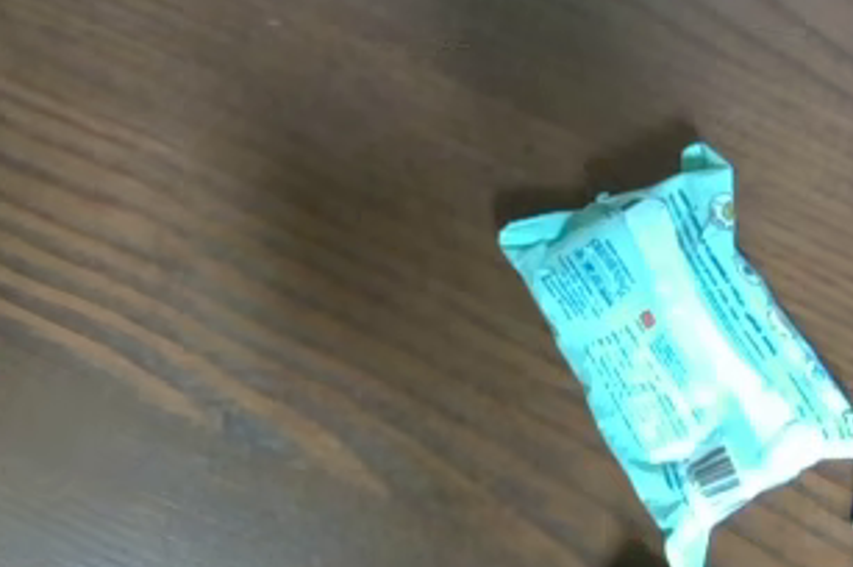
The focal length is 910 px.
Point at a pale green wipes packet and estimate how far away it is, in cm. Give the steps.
Location: (723, 412)
Opposite edges: (604, 196), (770, 489)
Size in the image = √((770 - 604)² + (489 - 196)²) = 337 px
Real size ≈ 10.2 cm
Distance = focal length · real size / size in the image = 910 · 10.2 / 337 = 27.5 cm
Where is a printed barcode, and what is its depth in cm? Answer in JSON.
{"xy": [709, 471], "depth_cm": 27.3}
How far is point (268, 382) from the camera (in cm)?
29.6
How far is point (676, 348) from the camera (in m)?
0.28
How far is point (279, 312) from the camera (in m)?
0.30
